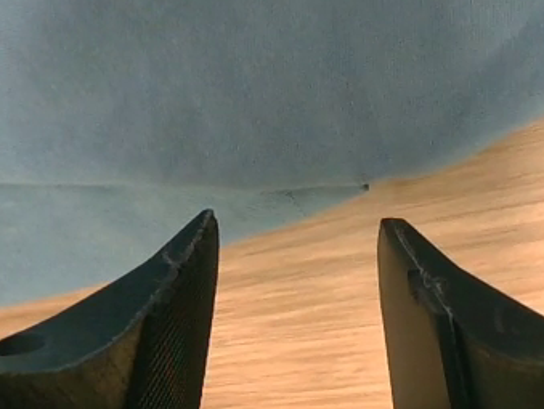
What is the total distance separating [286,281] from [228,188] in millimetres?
34

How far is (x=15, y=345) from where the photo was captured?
0.264ft

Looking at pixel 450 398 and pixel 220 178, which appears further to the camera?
pixel 220 178

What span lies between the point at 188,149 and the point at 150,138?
1.1cm

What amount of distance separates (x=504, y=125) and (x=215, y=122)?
0.07m

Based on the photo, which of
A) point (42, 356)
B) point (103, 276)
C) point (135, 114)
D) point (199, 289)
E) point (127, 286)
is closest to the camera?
point (42, 356)

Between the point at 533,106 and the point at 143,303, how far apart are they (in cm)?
9.1

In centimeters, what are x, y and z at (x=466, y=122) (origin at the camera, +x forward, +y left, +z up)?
(13.8, -4.4, 1.8)

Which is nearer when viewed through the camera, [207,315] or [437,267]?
[437,267]

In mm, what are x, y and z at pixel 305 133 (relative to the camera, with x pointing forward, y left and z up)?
(151, -8, 17)

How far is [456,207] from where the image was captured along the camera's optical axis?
0.499 ft

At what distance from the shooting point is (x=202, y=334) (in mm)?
136

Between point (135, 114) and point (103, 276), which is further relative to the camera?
point (103, 276)

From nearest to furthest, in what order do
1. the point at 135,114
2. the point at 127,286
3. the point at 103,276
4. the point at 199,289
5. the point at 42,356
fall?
the point at 42,356 < the point at 127,286 < the point at 199,289 < the point at 135,114 < the point at 103,276

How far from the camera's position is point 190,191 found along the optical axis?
171mm

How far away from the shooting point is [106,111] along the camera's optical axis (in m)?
0.16

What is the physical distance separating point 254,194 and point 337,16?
0.176ft

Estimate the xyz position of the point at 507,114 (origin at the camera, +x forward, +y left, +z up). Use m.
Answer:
(0.134, -0.052, 0.020)

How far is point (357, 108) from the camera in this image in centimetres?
14.3

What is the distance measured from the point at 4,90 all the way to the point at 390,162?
10.1 cm

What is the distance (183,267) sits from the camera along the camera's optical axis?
115 millimetres

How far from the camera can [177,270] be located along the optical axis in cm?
11.2

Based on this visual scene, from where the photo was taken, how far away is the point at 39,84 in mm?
163
